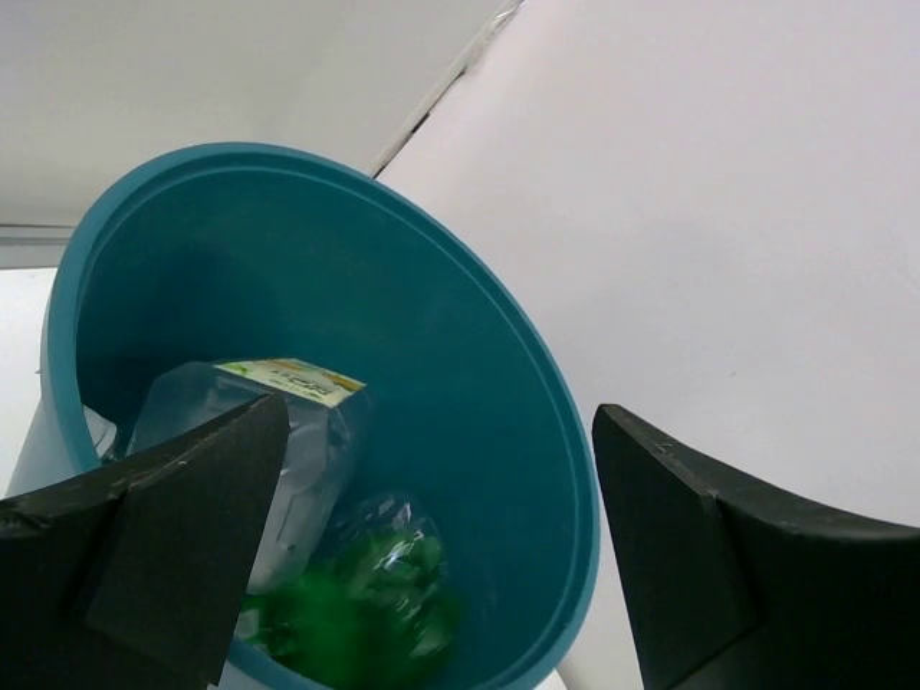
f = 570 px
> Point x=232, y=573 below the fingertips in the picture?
Yes.
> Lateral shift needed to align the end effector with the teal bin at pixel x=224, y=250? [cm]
Best guess: 10.9 centimeters to the left.
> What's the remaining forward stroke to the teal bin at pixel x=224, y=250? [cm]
Around 12.8 centimeters forward.
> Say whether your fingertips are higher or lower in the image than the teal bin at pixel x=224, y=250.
The fingertips are lower in the image.
